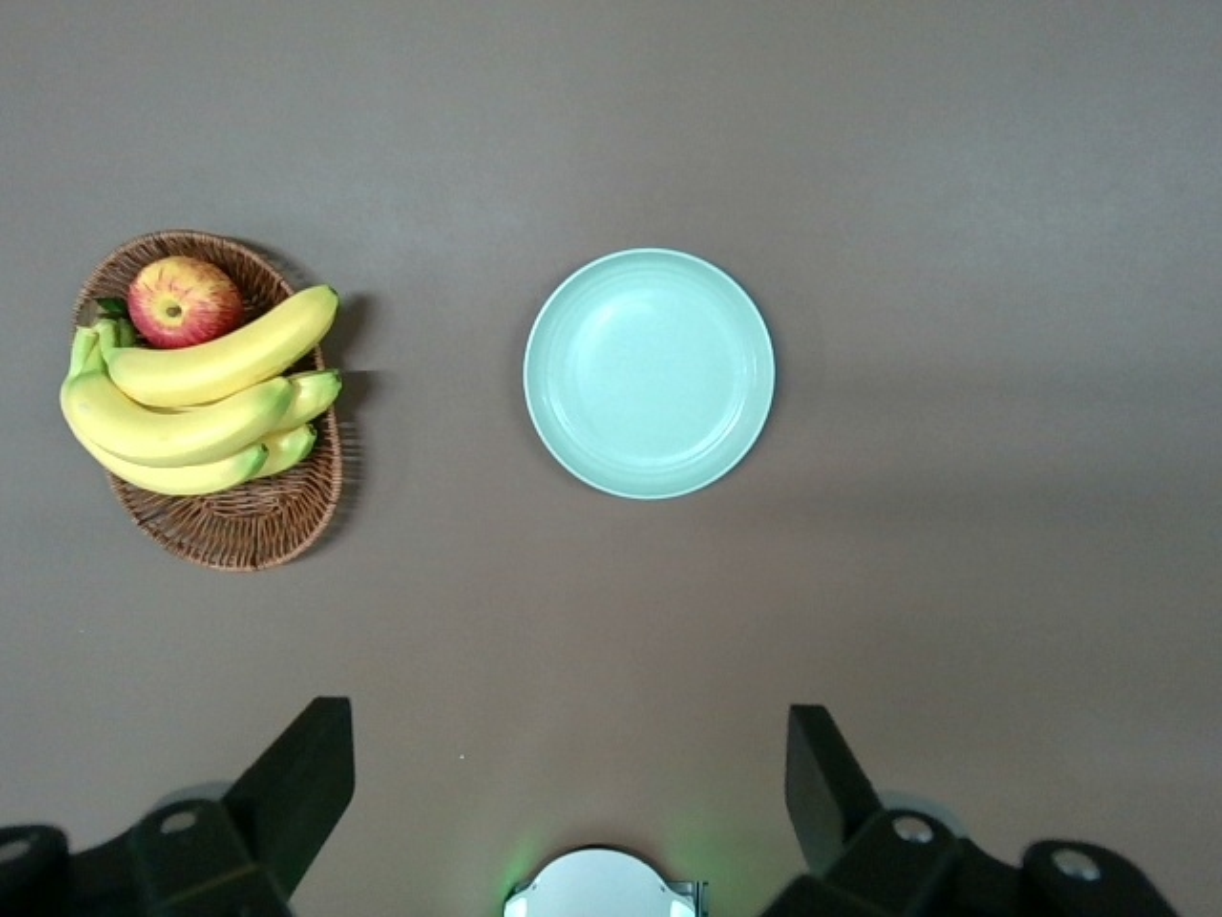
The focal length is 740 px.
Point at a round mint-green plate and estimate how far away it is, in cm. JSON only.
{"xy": [652, 371], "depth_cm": 60.5}
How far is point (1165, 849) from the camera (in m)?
0.698
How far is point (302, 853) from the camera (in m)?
0.129
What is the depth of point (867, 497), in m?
0.627
